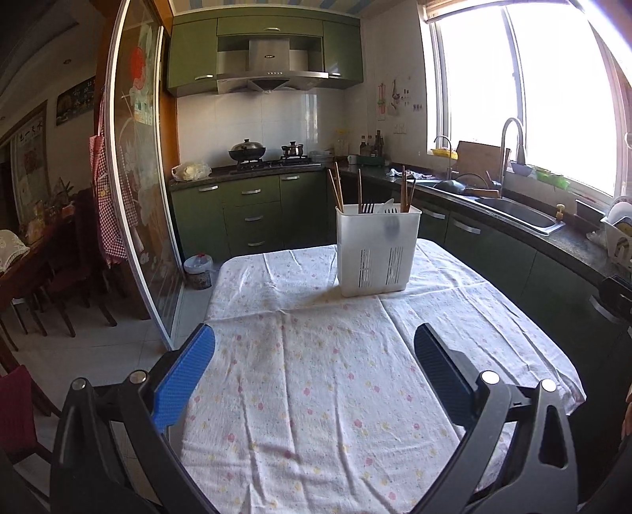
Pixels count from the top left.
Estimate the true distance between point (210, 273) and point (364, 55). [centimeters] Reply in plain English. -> The vector from point (210, 273) to point (364, 55) has a length of 242.7 centimeters.
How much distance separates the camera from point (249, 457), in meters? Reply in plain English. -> The camera sees point (249, 457) at a depth of 0.184 meters.
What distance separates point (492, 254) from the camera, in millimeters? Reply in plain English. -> From the viewpoint of this photo, point (492, 254) is 674 millimeters away.
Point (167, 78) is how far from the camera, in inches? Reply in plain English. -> From the lens, point (167, 78) is about 50.7 inches away.
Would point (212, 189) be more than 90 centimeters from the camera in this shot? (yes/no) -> Yes.
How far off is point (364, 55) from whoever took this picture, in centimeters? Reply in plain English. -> In this image, the depth of point (364, 55) is roughly 168.6 centimeters.
